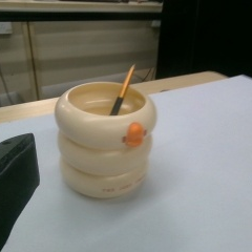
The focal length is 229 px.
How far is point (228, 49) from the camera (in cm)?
121.5
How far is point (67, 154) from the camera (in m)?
0.22
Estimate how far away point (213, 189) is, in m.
0.27
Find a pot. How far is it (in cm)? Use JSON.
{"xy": [105, 140], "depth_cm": 19.6}
